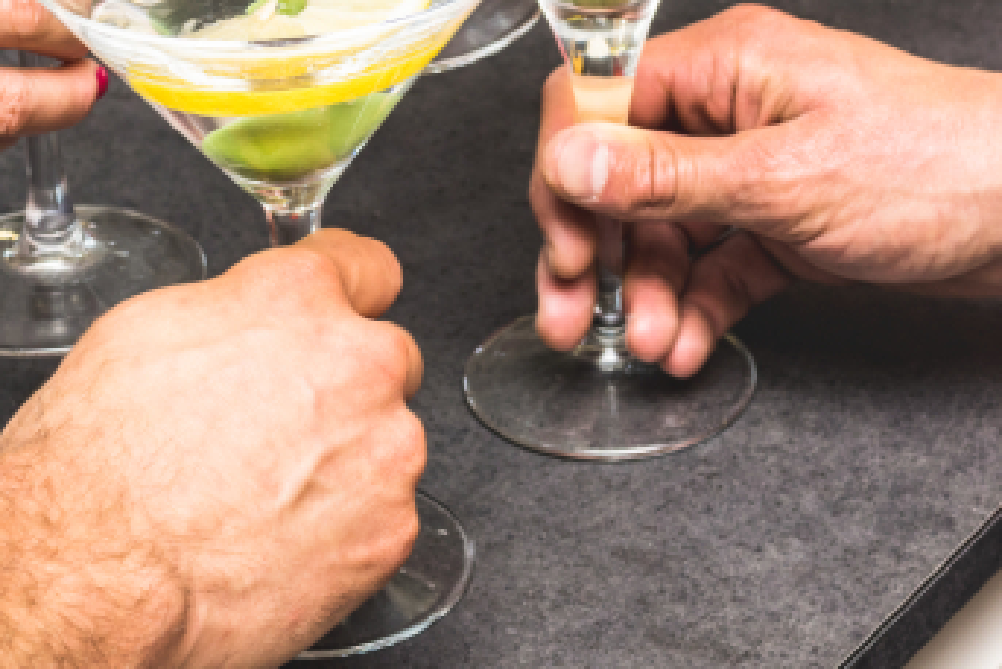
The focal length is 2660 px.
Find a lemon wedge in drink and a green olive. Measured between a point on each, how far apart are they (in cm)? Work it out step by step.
Lemon wedge in drink: at (305, 65), depth ≈ 52.3 cm
Green olive: at (296, 138), depth ≈ 54.7 cm
Difference in the image plane ≈ 1.5 cm
Depth difference = 54.7 − 52.3 = 2.4 cm
Straight-line distance = √(difference in the image plane² + depth difference²) = √(1.5² + 2.4²) = 2.8 cm
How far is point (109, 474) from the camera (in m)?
0.522
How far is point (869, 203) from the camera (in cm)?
61.2
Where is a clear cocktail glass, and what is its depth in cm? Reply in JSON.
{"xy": [281, 33], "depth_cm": 54.0}
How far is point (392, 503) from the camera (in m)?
0.543
